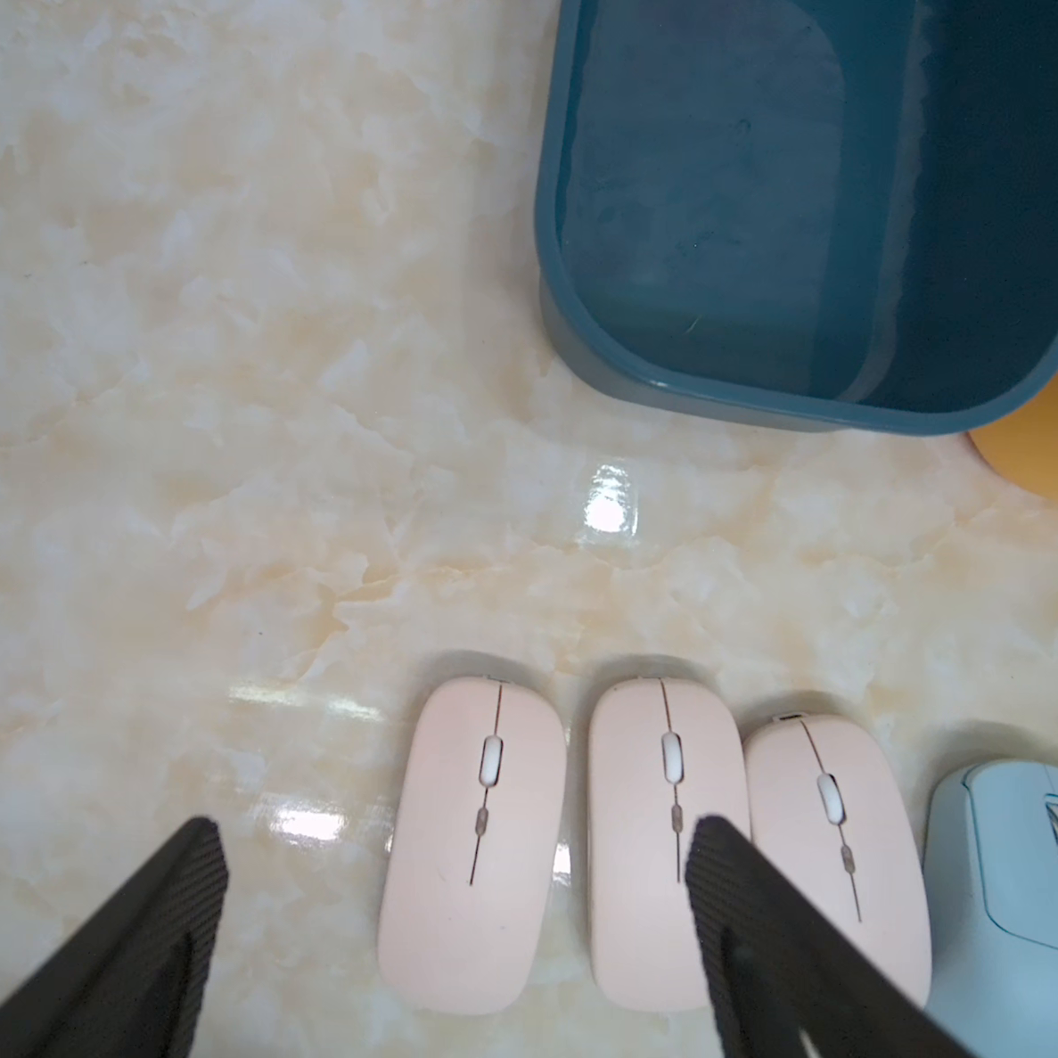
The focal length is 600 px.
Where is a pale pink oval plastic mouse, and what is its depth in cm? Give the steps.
Location: (477, 837)
Endpoints: (394, 833), (552, 860)
Size in the image = √((552 − 394)² + (860 − 833)²) = 160 px
Actual size ≈ 5.6 cm
Depth = focal length × actual size / size in the image = 600 × 5.6 / 160 = 21.0 cm
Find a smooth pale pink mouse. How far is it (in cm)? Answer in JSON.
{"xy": [833, 833], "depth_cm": 21.1}
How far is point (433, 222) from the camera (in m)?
0.236
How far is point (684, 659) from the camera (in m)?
0.234
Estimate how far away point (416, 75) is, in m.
0.238
